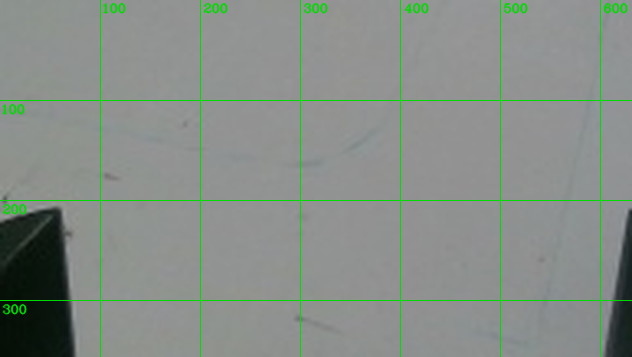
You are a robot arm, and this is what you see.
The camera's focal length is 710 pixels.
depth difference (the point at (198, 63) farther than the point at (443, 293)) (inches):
4.4
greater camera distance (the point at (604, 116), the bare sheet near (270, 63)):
bare sheet near (270, 63)
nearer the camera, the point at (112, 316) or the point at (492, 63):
point at (112, 316)
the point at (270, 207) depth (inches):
9.7
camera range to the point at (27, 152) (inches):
11.2
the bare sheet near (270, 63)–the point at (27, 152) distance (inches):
4.3
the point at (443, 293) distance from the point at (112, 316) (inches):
4.0
